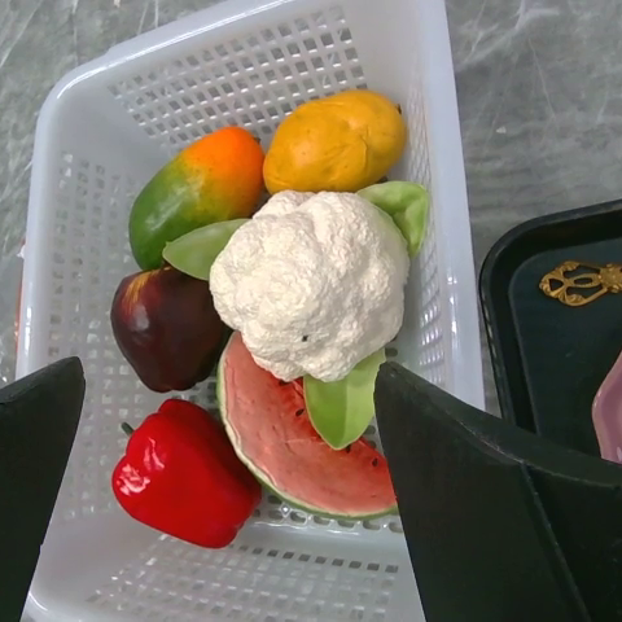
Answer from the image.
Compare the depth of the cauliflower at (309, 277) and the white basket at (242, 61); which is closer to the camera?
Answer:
Pretty sure it's the cauliflower.
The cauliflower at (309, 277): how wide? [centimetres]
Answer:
10 cm
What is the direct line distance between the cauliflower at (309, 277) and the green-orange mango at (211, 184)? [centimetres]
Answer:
Roughly 11 cm.
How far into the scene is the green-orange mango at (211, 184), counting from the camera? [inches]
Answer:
Maybe 13 in.
